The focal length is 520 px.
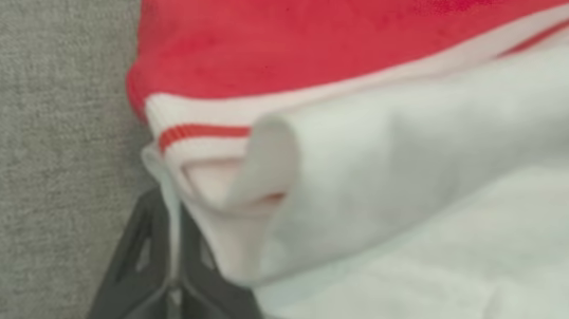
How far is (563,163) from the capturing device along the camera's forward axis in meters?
0.124

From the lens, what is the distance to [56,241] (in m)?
0.099

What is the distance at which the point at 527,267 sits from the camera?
0.392 ft

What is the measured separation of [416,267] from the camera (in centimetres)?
11.3

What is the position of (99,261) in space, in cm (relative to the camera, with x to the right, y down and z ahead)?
(-3.7, 2.1, 10.0)

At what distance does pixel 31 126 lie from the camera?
10.6cm

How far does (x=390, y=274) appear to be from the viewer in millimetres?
111

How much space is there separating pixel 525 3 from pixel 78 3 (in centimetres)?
10.0

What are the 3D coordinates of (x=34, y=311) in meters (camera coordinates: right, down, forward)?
(-0.048, 0.030, 0.093)

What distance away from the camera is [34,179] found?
4.01 inches

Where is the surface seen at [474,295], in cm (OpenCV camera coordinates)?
(3.8, 2.8, 11.6)

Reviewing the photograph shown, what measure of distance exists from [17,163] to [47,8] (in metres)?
0.042

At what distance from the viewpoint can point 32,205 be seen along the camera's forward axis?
10.0 cm

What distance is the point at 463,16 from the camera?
12.2 cm
